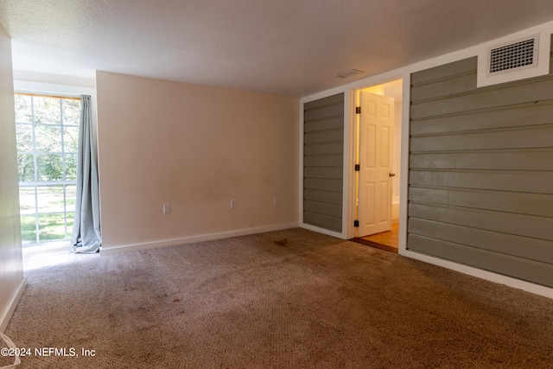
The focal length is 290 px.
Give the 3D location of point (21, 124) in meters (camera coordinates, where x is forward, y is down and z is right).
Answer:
(3.75, -0.78, -3.29)

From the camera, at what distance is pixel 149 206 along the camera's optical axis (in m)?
3.92

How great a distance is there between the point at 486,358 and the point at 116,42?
3727 mm

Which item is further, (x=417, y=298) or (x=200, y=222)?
(x=200, y=222)

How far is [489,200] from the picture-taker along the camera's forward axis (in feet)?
9.04

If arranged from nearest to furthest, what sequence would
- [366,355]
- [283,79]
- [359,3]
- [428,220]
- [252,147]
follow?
[366,355] → [359,3] → [428,220] → [283,79] → [252,147]

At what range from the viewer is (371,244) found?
4.02 metres

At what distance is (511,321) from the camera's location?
2082 mm

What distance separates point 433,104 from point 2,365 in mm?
4068

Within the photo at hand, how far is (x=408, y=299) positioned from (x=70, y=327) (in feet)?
8.39

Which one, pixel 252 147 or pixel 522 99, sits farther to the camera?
pixel 252 147

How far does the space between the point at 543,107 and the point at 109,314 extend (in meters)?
3.83

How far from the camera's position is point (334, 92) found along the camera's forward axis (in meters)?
4.44

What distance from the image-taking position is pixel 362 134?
4273mm

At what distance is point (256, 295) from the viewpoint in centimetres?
252

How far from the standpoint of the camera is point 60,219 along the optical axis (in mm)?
4090

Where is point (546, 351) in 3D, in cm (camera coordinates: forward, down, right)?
(175, 100, 162)

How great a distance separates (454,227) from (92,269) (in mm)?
3894

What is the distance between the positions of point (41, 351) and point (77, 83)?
3449 millimetres

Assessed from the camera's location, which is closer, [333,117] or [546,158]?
[546,158]

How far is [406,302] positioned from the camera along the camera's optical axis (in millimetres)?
2373

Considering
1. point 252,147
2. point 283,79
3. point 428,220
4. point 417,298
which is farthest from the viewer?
point 252,147

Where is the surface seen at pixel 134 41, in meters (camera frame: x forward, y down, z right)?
(2.68, -1.32, -1.31)
